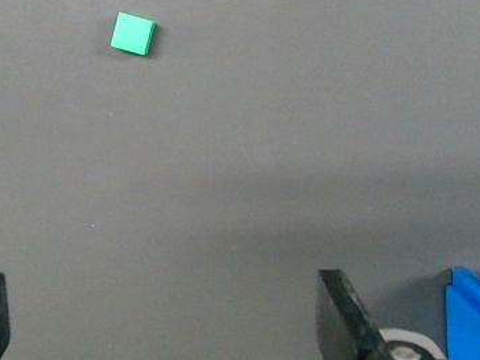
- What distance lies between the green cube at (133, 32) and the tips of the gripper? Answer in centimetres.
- About 40.1 cm from the green cube at (133, 32).
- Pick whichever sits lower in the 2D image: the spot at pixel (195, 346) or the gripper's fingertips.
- In the 2D image, the spot at pixel (195, 346) appears lower than the gripper's fingertips.
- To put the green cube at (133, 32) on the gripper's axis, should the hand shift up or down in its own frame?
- It's up.
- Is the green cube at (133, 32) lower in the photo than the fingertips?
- No.
